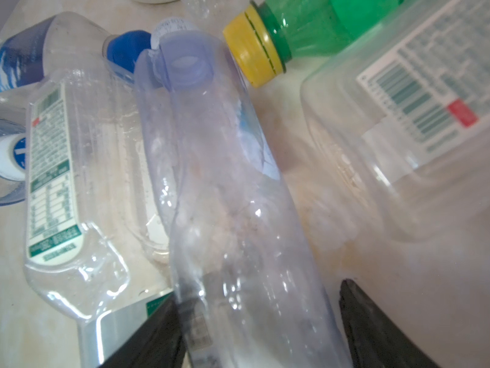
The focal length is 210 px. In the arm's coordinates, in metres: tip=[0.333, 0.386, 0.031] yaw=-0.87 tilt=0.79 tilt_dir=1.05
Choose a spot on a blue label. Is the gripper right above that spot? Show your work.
Blue label: pixel (21, 63)
Going straight down, the gripper lands at: (273, 284)
Offset right in the picture ~ -0.143 m
Offset up in the picture ~ 0.121 m
Picture right, in the arm's axes = (cos(yaw), sin(yaw)) = (cos(-0.87), sin(-0.87)) = (0.645, -0.764)
Picture up, in the arm's axes = (-sin(yaw), cos(yaw)) = (0.764, 0.645)
Move = offset right * picture right + offset up * picture up = -0.143 * (0.645, -0.764) + 0.121 * (0.764, 0.645) = (0.000, 0.187) m
Goal = tip + move = (0.333, 0.386) + (0.000, 0.187) = (0.333, 0.573) m
Length of the move = sqrt(0.000**2 + 0.187**2) = 0.187 m
Lined up (within 0.02 m)? 0.187 >= 0.02, so no
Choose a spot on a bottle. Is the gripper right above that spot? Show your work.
Bottle: pixel (280, 31)
Going straight down, the gripper lands at: (273, 284)
Offset right in the picture ~ 0.019 m
Offset up in the picture ~ 0.103 m
Picture right, in the arm's axes = (cos(yaw), sin(yaw)) = (cos(-0.87), sin(-0.87)) = (0.645, -0.764)
Picture up, in the arm's axes = (-sin(yaw), cos(yaw)) = (0.764, 0.645)
Move = offset right * picture right + offset up * picture up = 0.019 * (0.645, -0.764) + 0.103 * (0.764, 0.645) = (0.091, 0.052) m
Goal = tip + move = (0.333, 0.386) + (0.091, 0.052) = (0.424, 0.438) m
Length of the move = sqrt(0.091**2 + 0.052**2) = 0.105 m
Lined up (within 0.02 m)? 0.105 >= 0.02, so no
